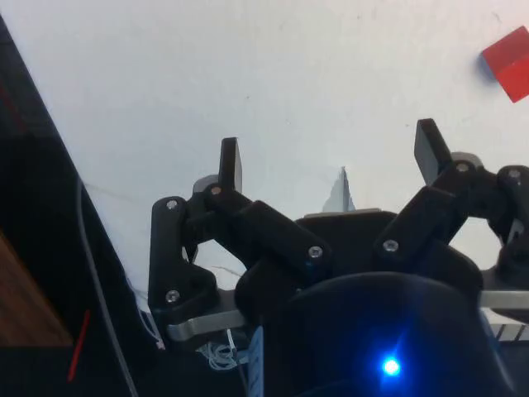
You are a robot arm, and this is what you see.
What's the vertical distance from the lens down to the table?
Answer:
It's 20.4 inches up.
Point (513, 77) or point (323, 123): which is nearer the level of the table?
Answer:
Point (323, 123) is lower.
